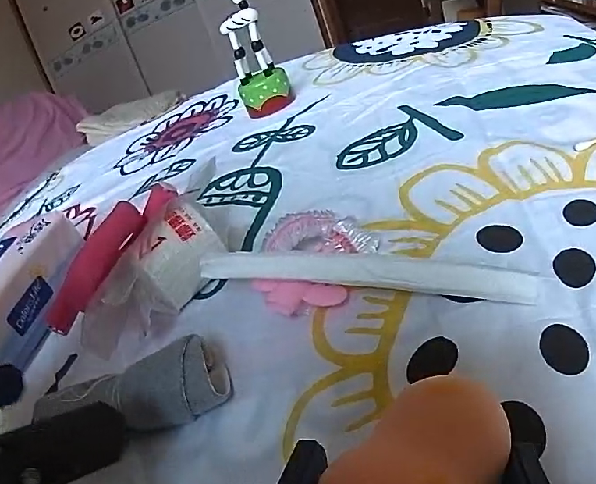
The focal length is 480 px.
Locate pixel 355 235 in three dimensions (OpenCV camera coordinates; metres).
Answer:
(0.025, -0.003, 0.210)

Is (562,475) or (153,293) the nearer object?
(562,475)

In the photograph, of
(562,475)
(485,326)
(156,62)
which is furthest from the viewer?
(156,62)

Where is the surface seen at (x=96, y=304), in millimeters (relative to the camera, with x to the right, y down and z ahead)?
(-94, 25, 207)

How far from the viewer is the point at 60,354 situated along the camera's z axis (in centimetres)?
25.0

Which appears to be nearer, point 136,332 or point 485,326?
point 485,326

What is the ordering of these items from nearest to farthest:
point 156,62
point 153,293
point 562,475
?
point 562,475 < point 153,293 < point 156,62

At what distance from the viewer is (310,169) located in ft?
0.962

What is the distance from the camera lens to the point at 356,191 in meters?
0.253

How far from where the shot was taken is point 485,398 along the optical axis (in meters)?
0.102

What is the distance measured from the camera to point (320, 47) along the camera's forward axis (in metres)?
3.497

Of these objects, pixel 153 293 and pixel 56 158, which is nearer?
pixel 153 293

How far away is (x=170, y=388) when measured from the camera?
16.3 cm

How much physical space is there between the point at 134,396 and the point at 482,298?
0.131m

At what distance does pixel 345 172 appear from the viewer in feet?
0.905

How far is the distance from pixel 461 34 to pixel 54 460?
486mm

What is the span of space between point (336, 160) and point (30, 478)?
0.778 ft

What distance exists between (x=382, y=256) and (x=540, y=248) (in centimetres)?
6.2

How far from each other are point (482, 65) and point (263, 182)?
204 millimetres

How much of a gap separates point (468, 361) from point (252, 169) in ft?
0.721

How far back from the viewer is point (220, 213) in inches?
11.49

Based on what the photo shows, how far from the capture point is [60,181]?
1.950 feet

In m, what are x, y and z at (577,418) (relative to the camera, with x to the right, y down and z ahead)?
(0.077, 0.048, 0.111)
